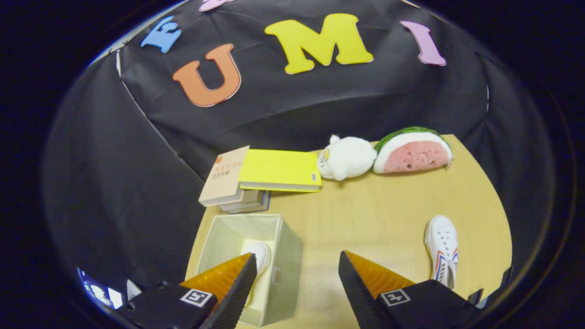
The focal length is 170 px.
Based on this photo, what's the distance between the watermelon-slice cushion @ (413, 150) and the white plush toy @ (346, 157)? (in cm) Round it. 21 cm.
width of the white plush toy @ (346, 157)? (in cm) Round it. 18 cm.
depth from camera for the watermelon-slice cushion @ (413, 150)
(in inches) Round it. 17 in.
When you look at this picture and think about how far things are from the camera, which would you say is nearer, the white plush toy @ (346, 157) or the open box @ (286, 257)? The open box.
